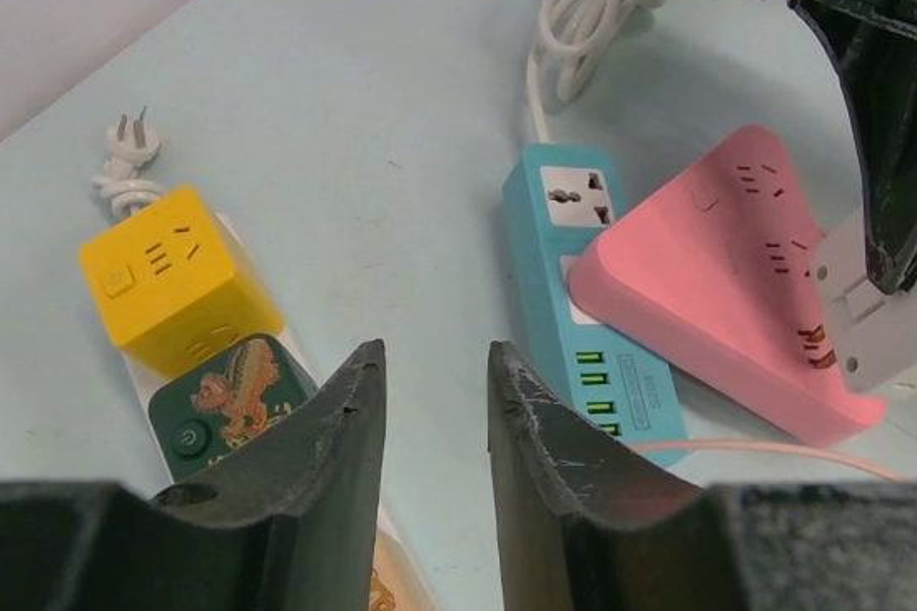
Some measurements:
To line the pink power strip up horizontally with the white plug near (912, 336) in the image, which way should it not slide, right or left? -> left
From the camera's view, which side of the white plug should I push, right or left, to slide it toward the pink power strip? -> right
